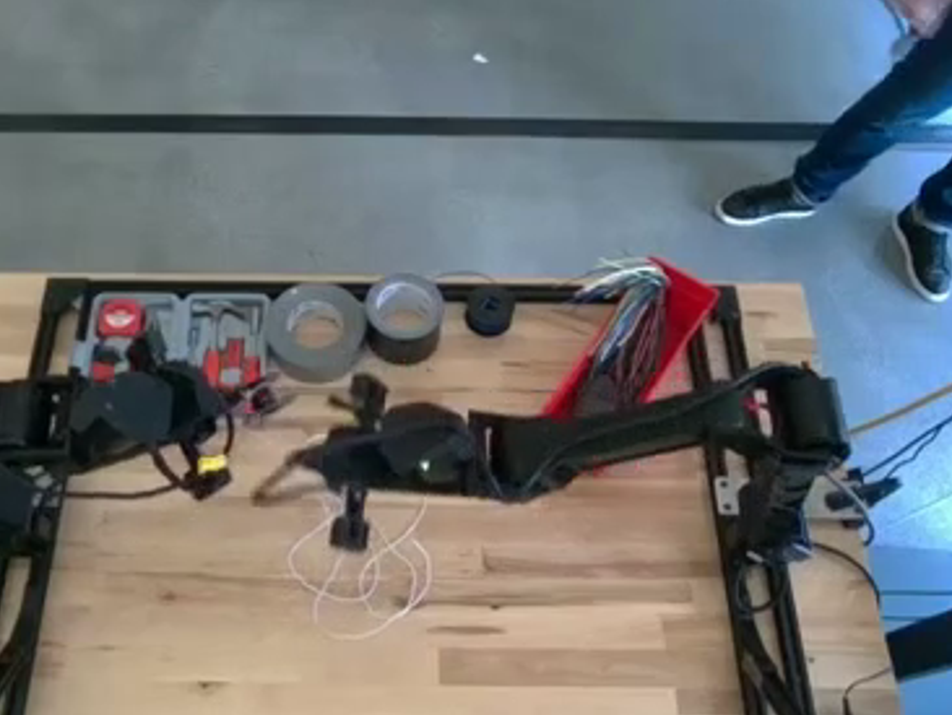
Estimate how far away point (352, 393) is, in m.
0.85
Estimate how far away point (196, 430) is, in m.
0.85
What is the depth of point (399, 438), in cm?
74.0
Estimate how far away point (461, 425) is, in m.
0.73
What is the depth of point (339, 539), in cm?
81.7
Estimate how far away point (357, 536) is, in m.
0.83
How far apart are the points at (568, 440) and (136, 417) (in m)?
0.39
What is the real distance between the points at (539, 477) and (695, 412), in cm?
15.0
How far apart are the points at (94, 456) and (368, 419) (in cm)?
27.2
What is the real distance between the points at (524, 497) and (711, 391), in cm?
19.1
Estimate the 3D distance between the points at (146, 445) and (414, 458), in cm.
27.5
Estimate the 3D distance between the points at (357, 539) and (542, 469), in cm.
20.0
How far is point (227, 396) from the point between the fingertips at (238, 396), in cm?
2.2
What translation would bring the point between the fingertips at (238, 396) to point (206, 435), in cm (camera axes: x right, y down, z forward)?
-2.0, 4.3, -6.9
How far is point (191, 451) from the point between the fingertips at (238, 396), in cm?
9.9
